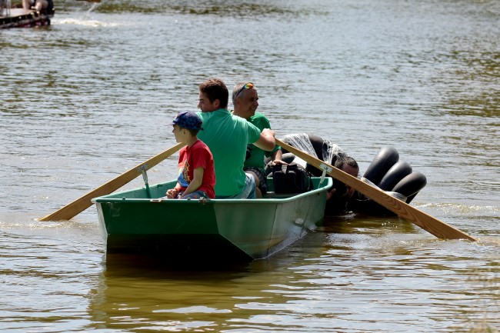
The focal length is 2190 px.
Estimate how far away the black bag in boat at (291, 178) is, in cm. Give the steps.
Endpoints: (272, 178), (310, 178)
Actual span ≈ 35.2 cm
Span in pixels = 310 − 272 = 38 px
Depth = focal length × actual span / span in pixels = 2190 × 35.2 / 38 = 2028.6 cm
